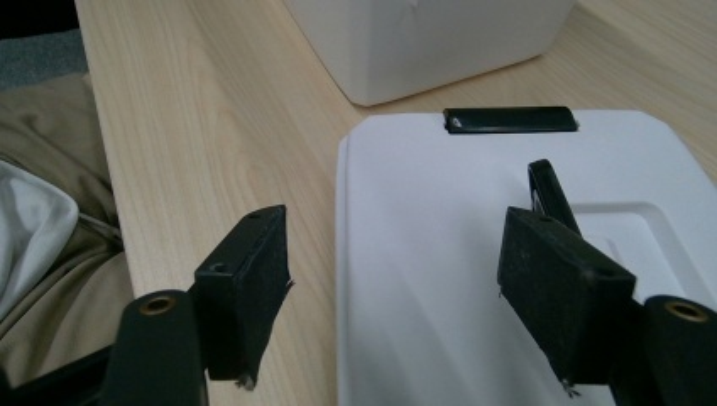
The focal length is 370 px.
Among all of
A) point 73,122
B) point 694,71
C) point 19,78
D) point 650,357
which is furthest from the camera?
point 19,78

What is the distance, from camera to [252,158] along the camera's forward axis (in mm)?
208

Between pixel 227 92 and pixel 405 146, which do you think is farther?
pixel 227 92

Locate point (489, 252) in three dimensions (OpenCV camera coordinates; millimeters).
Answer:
(54, 20, 149)

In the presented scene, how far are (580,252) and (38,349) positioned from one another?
286mm

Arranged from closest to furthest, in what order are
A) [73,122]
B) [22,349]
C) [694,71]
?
1. [22,349]
2. [694,71]
3. [73,122]

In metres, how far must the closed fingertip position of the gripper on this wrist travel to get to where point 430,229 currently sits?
0.047

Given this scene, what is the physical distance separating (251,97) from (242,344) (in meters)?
0.193

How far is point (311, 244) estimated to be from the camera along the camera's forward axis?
18.0 cm

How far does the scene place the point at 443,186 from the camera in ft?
0.544

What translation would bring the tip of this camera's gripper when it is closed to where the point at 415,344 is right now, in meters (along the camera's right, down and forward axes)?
(0.012, 0.042, 0.018)

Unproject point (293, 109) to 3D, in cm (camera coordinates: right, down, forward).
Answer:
(-4.0, -5.9, 22.9)

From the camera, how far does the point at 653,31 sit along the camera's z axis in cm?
28.5

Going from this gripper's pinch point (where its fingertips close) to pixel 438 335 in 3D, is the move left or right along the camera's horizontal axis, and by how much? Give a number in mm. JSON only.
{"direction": "right", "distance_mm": 20}

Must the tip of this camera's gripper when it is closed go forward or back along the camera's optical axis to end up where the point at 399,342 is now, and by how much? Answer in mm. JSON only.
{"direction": "forward", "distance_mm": 18}

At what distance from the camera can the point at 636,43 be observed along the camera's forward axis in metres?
0.276

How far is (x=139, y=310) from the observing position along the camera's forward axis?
0.216 feet

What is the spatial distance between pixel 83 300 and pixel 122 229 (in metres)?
0.105

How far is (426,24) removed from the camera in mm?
188

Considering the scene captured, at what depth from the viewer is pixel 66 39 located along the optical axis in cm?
120.8

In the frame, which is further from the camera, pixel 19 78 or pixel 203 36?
pixel 19 78

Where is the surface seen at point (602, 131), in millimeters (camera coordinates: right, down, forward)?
(125, -37, 185)

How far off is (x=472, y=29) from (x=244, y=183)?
15.3 centimetres

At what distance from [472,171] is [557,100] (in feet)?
0.382

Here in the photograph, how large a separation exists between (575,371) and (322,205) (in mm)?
139

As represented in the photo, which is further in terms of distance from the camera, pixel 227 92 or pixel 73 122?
pixel 73 122

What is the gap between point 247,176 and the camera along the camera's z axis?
0.201 meters
